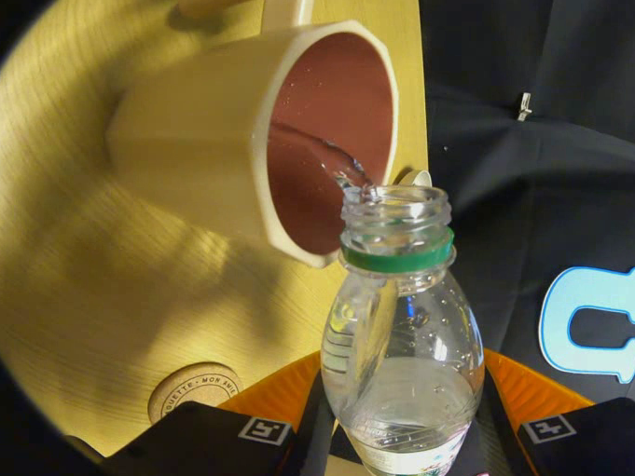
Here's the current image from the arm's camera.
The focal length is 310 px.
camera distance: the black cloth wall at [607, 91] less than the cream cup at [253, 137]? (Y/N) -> N.
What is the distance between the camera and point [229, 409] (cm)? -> Roughly 9.1 centimeters.
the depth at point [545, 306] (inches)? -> Roughly 18.9 inches.
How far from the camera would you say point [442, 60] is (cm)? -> Roughly 79.9 centimeters.
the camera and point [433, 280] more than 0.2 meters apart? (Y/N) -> N.
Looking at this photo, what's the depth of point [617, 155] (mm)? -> Roughly 587 millimeters.
